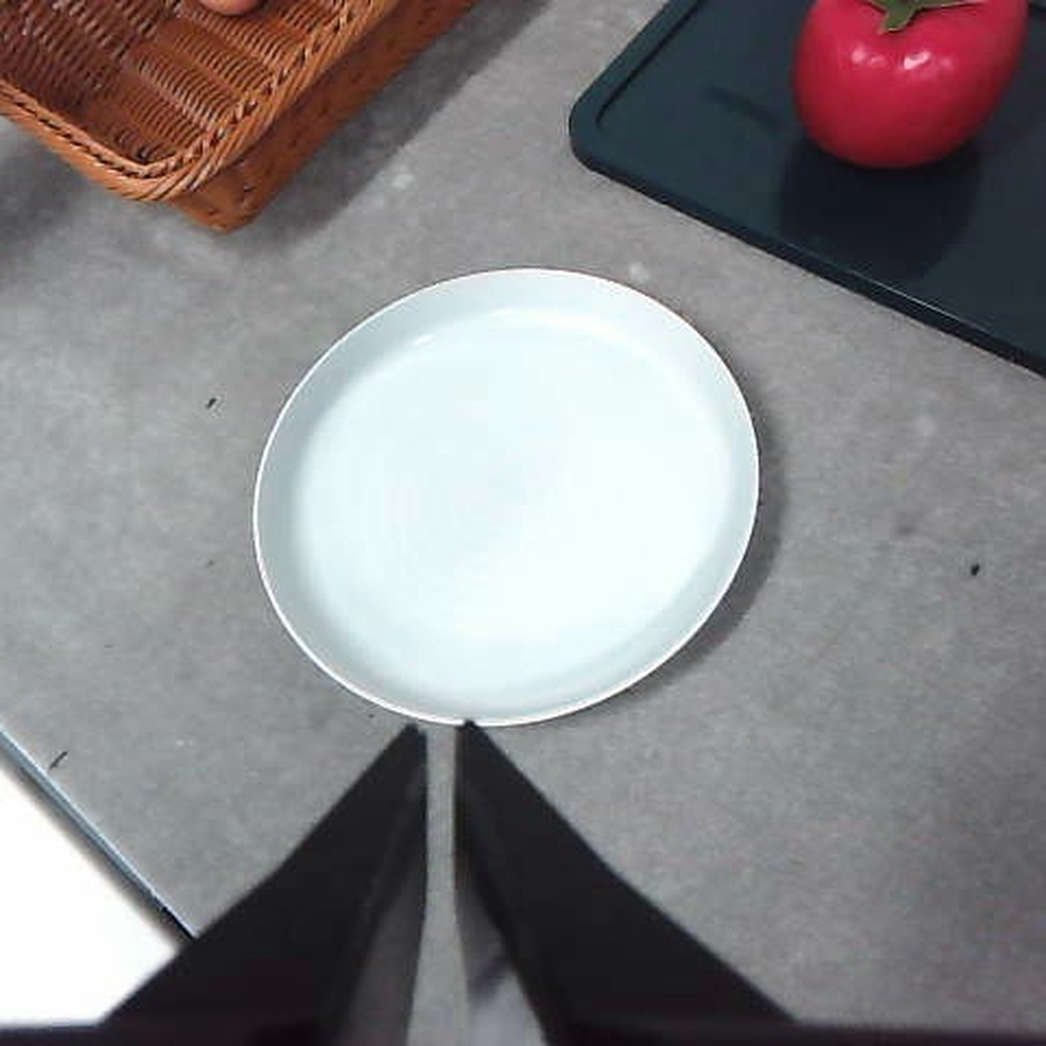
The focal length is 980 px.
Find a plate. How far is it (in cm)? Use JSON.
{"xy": [506, 491], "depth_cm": 37.2}
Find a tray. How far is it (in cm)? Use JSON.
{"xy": [1029, 242], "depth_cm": 36.2}
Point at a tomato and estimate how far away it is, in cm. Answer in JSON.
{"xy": [909, 75], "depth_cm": 34.0}
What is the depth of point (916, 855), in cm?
29.3
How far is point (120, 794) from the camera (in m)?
0.362
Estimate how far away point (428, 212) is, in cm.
44.5
